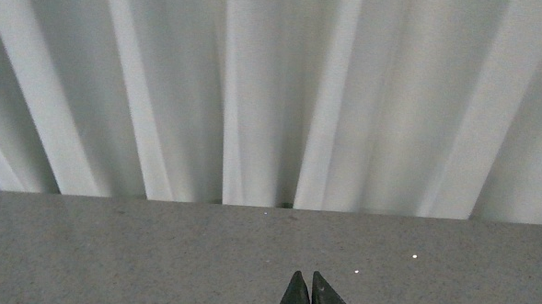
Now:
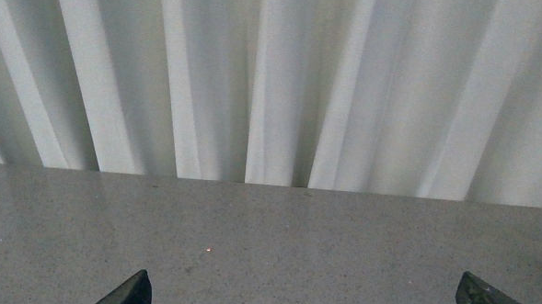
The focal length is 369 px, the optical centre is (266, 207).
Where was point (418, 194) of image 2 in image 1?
[417, 213]
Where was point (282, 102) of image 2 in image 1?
[258, 117]
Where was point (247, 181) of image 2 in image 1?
[225, 202]
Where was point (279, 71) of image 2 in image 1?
[252, 82]
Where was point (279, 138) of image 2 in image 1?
[257, 156]
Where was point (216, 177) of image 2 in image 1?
[191, 199]
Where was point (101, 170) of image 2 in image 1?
[62, 193]
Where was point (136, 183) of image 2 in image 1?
[100, 208]
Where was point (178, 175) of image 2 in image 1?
[148, 198]
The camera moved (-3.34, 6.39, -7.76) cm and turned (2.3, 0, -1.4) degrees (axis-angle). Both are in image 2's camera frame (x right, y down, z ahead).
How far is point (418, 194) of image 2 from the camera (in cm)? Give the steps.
Match in image 1: (417, 213)
Lens distortion: small
Without the rotation = (417, 213) rotated by (-2.3, 0, 1.4) degrees = (417, 232)
Parallax in y = 232 - 194 = 38 px
Pixels from centre = 232 - 207 = 25 px
Depth = (focal length × move down - pixels from centre × move ahead) / parallax = (369 × 6.39 - 25 × (-7.76)) / 38 = (2357.91 - (-194)) / 38 = 2551.91 / 38 = 67.2 cm
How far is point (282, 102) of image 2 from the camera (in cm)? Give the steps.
Match in image 1: (258, 117)
Lens distortion: small
Without the rotation = (258, 117) rotated by (-2.3, 0, 1.4) degrees = (260, 132)
Parallax in y = 132 - 102 = 30 px
Pixels from centre = 132 - 207 = -75 px
Depth = (focal length × move down - pixels from centre × move ahead) / parallax = (369 × 6.39 - (-75) × (-7.76)) / 30 = (2357.91 - 582) / 30 = 1775.91 / 30 = 59.2 cm
